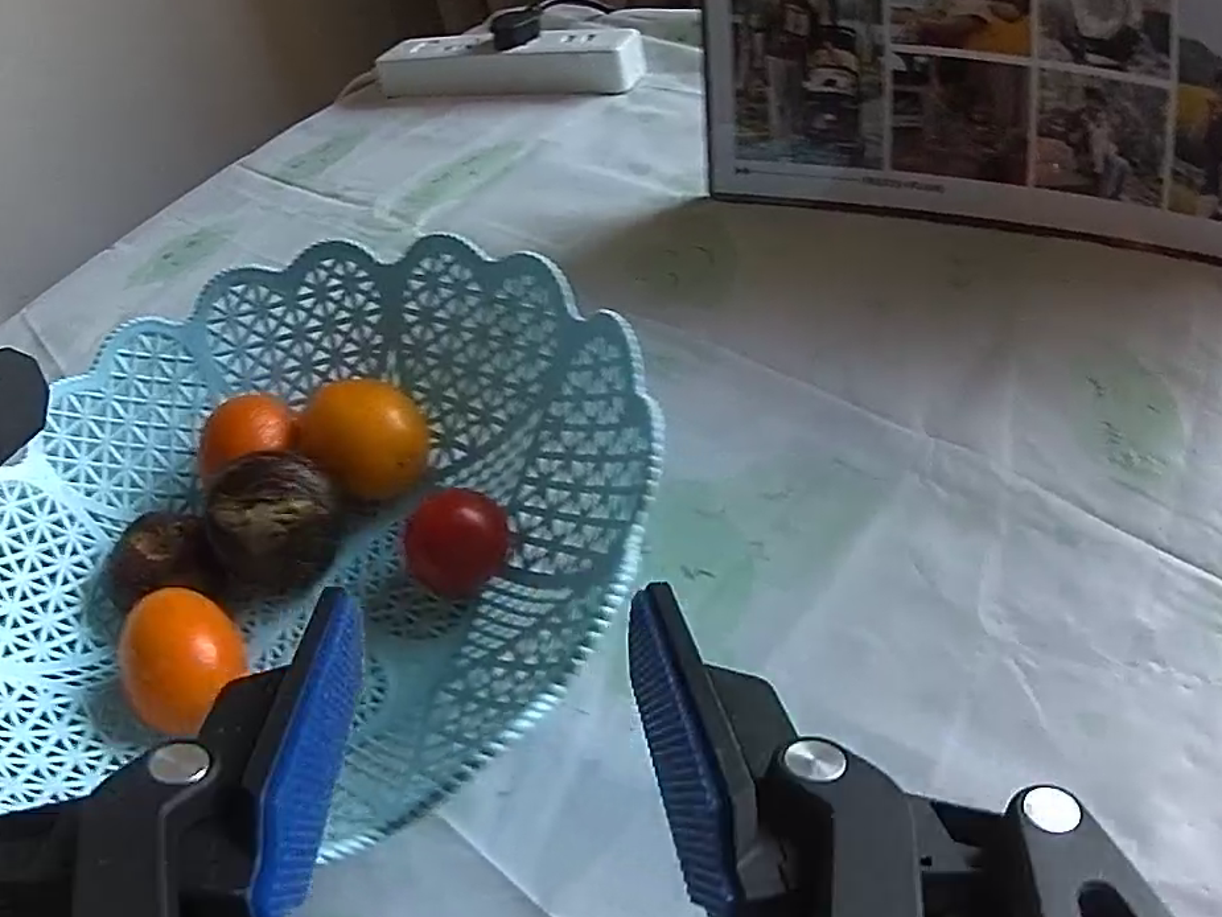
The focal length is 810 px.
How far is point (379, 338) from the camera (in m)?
0.281
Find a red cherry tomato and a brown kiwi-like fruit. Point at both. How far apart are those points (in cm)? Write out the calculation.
Red cherry tomato: pixel (455, 545), depth ~ 21.1 cm
Brown kiwi-like fruit: pixel (272, 509), depth ~ 22.1 cm
Difference in the image plane ~ 5.2 cm
Depth difference = 22.1 - 21.1 = 1.0 cm
Total distance = sqrt(difference in the image plane**2 + depth difference**2) = sqrt(5.2**2 + 1.0**2) = 5.3 cm
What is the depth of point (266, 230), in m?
0.430
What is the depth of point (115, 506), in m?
0.261
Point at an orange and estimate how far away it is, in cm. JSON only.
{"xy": [184, 646], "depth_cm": 19.3}
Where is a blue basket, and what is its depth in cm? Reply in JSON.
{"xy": [543, 419], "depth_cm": 23.8}
